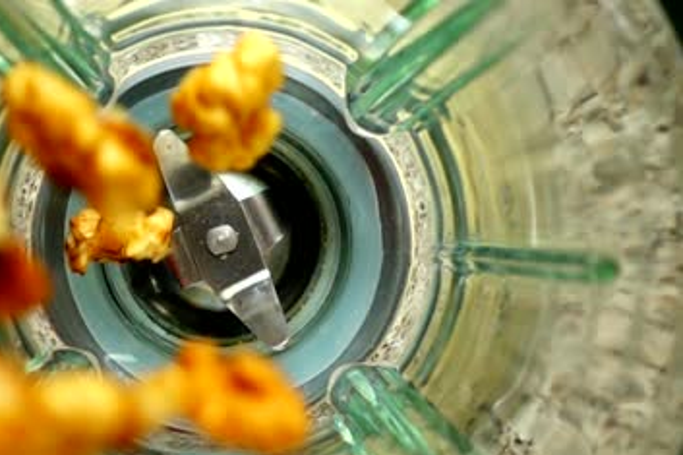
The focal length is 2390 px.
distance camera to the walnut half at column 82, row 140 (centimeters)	34
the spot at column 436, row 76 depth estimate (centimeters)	41
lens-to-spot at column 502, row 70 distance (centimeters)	40
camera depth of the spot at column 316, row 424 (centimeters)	42
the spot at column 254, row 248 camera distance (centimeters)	43
